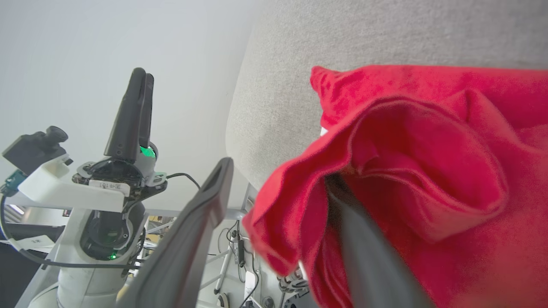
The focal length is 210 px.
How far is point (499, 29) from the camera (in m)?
0.099
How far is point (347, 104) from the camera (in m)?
0.158
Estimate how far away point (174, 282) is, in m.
0.053
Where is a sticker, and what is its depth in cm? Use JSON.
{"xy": [122, 187], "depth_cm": 18.3}
